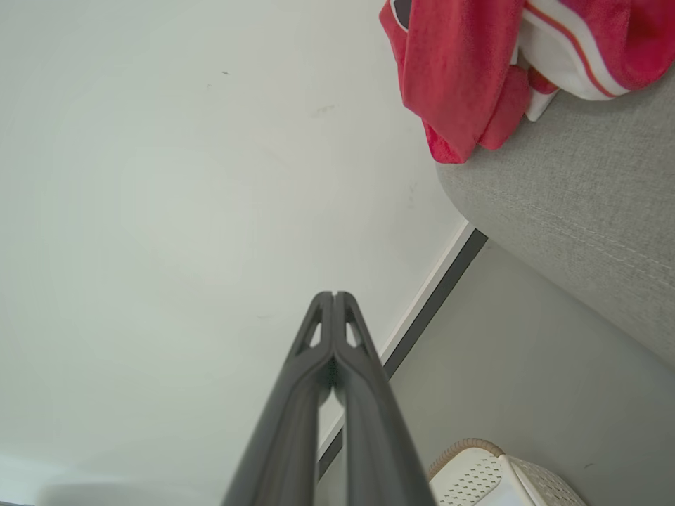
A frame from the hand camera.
**The spot at pixel <626, 410> is less than 40 inches from camera, true? (Y/N)**
Y

**Along the viewing direction, how far away is the spot at pixel <226, 53>?**
21.7 inches

**What is the true 3D distance from the spot at pixel <210, 386> to the spot at pixel <174, 74>?**
25.2 inches

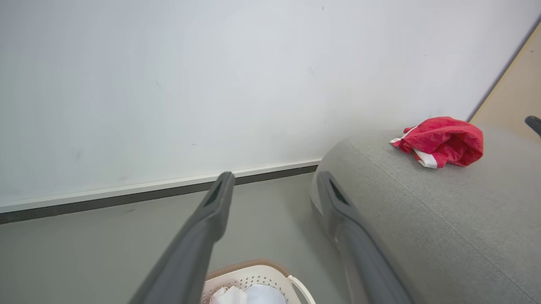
**The spot at pixel <161, 38> is less than 26 inches from camera, true? (Y/N)**
Y

**Along the viewing direction, how far away is the spot at pixel <490, 272>?**
12.0 inches

**What is the true 3D distance from the spot at pixel <469, 254> to the spot at pixel <490, 272>?**
1.4 inches

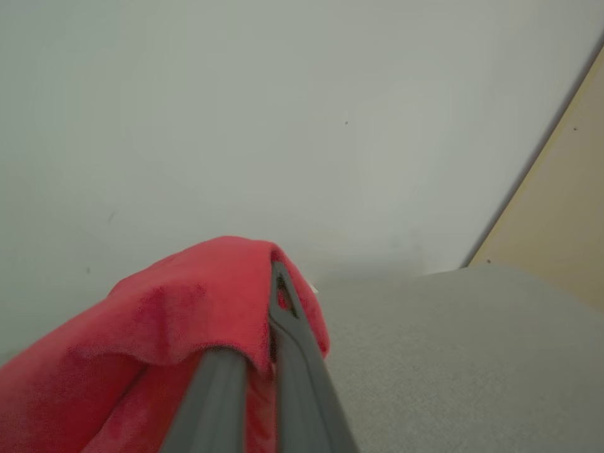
**The spot at pixel <380, 119> is less than 50 inches from camera, true? (Y/N)**
Y

**Along the viewing direction, how far away is the spot at pixel <139, 229>?**
17.1 inches

**What is the true 3D distance from the spot at pixel <53, 292> to the spot at pixel <8, 143>?**
8.7 inches

